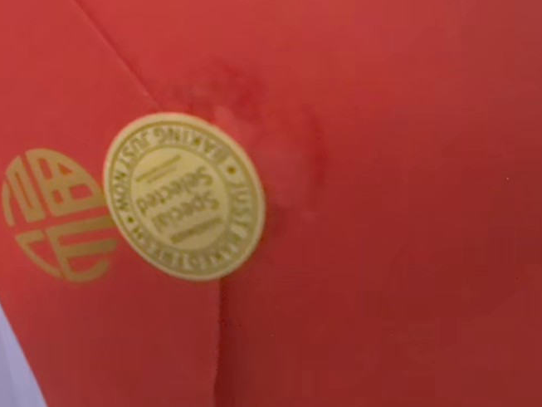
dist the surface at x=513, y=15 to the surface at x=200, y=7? 3.6 centimetres
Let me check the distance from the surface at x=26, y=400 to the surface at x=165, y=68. 37.1 centimetres
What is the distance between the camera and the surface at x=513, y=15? 7.4 centimetres
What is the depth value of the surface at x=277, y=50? 7.8 centimetres
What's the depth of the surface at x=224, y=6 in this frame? 7.8 centimetres
